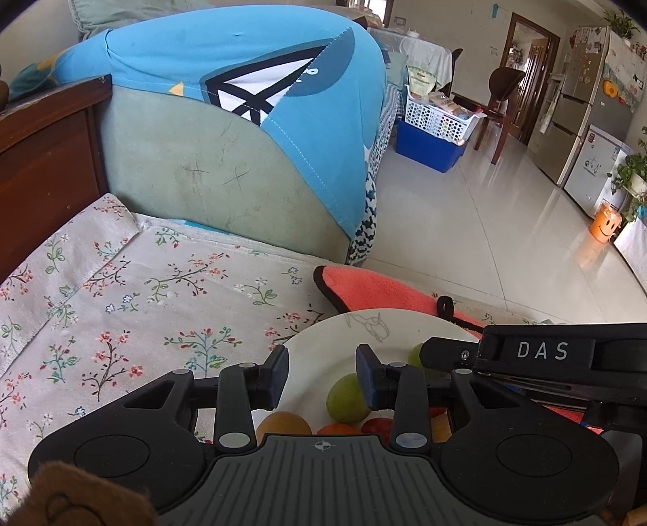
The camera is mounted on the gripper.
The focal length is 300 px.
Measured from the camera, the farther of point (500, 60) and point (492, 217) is point (500, 60).
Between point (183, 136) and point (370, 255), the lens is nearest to point (183, 136).
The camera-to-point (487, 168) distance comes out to 1.81 m.
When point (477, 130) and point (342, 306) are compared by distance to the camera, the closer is point (342, 306).
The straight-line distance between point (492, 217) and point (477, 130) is 1.51 m.
